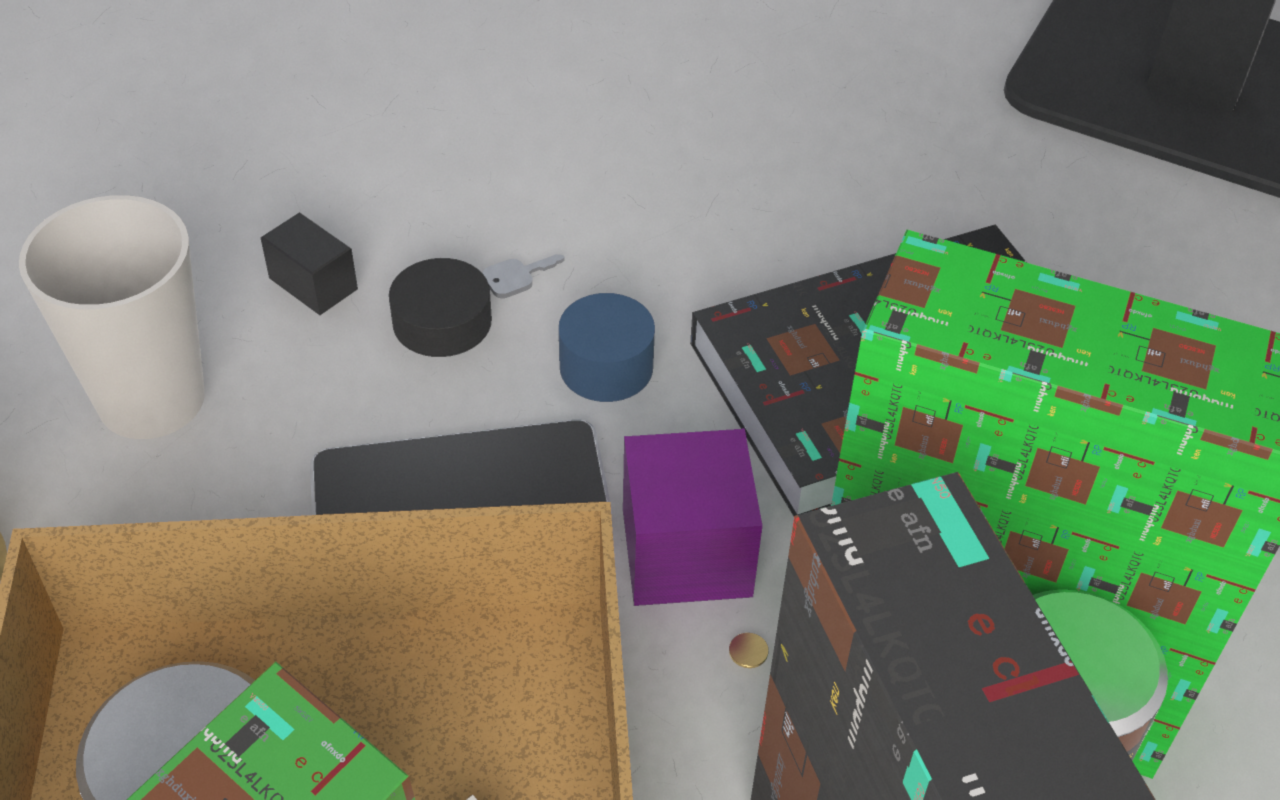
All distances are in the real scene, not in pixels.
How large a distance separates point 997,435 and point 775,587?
0.208 meters

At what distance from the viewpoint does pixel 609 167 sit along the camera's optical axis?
975 millimetres

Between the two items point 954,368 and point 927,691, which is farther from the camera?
point 954,368

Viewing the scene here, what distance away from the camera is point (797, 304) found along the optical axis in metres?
0.864

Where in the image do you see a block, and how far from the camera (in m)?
(309,263), 0.867 m

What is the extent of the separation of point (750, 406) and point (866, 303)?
0.100 meters

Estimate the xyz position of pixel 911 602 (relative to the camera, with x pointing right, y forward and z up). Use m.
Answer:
(0.087, 0.513, -0.065)

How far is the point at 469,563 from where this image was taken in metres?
0.732

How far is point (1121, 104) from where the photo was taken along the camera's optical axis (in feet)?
3.312

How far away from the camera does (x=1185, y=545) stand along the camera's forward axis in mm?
597

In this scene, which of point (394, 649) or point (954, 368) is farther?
point (394, 649)

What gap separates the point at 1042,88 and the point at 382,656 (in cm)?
56.4

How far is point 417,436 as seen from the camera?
2.730 feet

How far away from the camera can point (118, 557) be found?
2.326 feet

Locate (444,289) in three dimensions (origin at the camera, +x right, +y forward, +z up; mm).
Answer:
(-106, 871, 60)

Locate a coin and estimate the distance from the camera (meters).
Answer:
(748,650), 0.748 meters

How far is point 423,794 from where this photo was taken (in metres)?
0.696

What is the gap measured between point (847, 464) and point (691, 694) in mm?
158

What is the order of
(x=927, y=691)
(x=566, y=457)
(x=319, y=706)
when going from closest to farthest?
(x=927, y=691)
(x=319, y=706)
(x=566, y=457)
